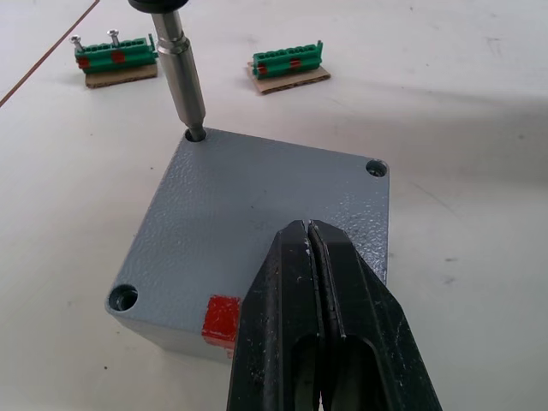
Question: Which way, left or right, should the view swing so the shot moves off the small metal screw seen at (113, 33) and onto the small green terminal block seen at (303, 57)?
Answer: Right.

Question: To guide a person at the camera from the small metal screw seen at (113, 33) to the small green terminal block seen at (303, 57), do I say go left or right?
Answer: Right.

